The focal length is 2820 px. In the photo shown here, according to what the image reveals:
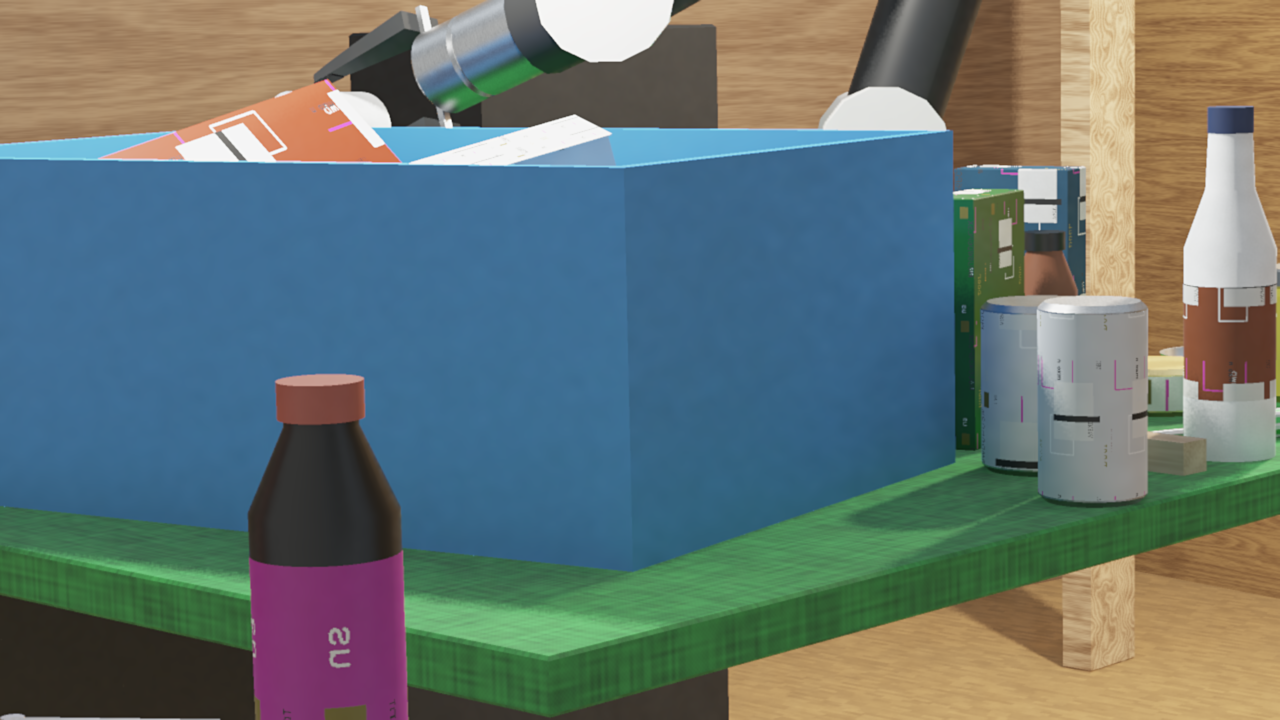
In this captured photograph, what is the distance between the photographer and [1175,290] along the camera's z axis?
233.68 inches

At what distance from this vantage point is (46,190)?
1.733 m

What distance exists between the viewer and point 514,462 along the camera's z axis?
1568 mm

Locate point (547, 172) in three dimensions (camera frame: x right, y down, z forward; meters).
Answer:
(-0.050, -0.102, 1.534)

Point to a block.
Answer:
(1176, 454)

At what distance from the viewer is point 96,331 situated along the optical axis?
1.725 m

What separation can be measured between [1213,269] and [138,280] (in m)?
0.690

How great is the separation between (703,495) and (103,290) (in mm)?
401

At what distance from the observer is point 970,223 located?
6.226ft

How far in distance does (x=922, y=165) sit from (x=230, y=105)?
10.017ft

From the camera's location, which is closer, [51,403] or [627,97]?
[51,403]

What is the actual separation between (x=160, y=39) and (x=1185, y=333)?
3037 millimetres

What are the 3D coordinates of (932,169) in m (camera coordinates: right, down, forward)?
(0.189, -0.123, 1.820)

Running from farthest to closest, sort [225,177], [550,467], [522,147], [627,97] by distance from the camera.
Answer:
[627,97] → [522,147] → [225,177] → [550,467]

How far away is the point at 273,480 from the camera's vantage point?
951 mm

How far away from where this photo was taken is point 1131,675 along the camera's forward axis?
516.8 centimetres

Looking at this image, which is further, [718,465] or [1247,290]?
[1247,290]

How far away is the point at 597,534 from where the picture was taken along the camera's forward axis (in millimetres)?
1544
